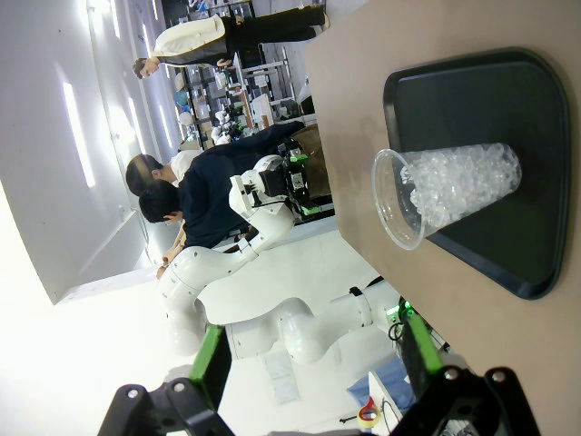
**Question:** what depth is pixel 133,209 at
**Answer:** 3973 millimetres

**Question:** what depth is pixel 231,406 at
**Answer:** 2303 millimetres

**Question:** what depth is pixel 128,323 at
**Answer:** 1953 millimetres

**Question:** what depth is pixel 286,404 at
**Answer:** 2384 millimetres

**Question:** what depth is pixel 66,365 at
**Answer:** 2013 millimetres

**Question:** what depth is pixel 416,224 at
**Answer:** 291 millimetres

